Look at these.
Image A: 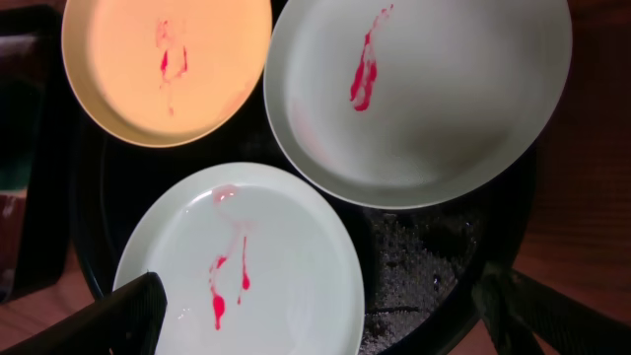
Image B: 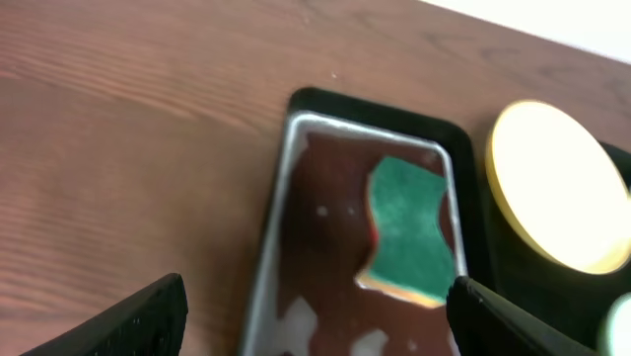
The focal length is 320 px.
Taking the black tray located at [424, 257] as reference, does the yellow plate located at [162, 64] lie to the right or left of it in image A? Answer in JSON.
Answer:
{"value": "left"}
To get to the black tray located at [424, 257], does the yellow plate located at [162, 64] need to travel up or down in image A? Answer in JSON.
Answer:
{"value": "down"}
